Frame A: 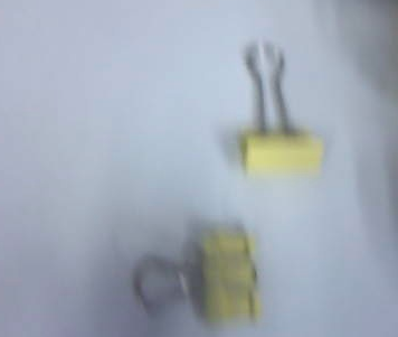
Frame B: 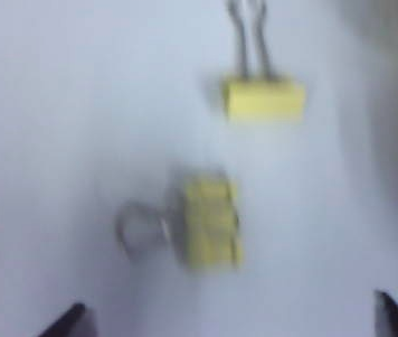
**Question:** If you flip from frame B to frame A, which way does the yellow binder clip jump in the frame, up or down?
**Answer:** down

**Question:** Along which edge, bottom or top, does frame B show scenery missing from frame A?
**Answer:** bottom

